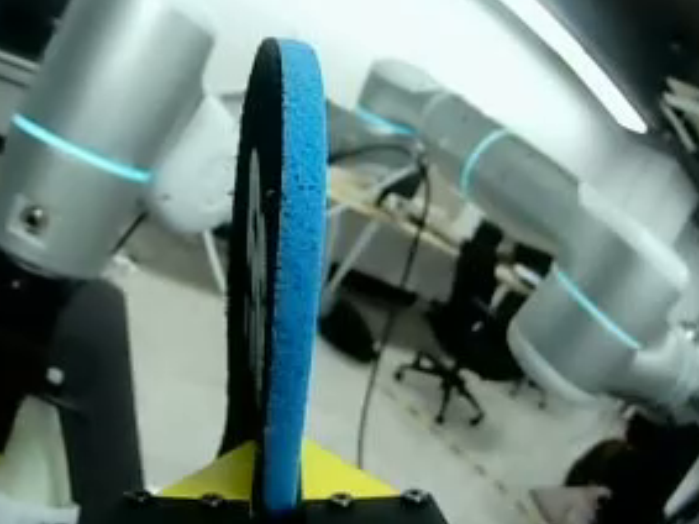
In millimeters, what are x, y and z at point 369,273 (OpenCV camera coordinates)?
(160, 90, 4181)

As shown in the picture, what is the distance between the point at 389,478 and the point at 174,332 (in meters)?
1.201

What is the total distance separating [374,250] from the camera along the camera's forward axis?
410.0cm

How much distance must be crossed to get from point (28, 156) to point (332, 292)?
314.7 cm

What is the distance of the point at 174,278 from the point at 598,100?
381.2 cm

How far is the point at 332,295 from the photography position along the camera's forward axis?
338.6 centimetres

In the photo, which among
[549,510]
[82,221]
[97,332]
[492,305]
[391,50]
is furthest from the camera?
[492,305]

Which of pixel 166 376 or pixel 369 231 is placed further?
pixel 369 231

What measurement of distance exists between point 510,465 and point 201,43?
3219 millimetres

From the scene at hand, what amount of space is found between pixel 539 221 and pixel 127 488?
1.823 feet

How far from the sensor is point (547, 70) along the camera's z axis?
3.831m

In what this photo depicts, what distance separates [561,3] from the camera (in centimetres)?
318.2

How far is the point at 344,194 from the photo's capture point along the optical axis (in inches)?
125.46

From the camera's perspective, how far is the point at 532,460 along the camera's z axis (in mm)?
3196

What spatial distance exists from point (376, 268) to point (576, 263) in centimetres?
373.7

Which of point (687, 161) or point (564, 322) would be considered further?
point (687, 161)

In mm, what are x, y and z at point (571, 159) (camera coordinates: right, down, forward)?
(2011, -891, 4324)

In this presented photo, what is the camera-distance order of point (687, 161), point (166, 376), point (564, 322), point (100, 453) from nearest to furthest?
1. point (564, 322)
2. point (100, 453)
3. point (166, 376)
4. point (687, 161)

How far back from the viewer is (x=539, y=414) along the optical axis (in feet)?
13.187

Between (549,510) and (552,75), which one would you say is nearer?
(549,510)

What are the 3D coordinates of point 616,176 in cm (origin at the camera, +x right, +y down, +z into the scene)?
(270.3, -82.0, 471.8)

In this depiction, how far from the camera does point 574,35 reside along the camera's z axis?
10.573 feet

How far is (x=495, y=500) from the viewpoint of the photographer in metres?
2.530
